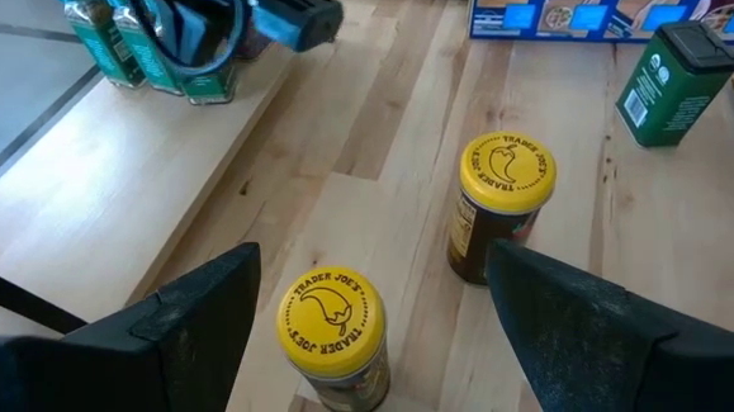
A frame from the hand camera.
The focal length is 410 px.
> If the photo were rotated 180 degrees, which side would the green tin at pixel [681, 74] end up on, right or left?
left
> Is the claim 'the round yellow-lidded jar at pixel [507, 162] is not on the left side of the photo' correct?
yes
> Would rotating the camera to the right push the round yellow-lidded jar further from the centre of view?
no
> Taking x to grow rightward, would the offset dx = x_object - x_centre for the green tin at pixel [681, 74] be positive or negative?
positive
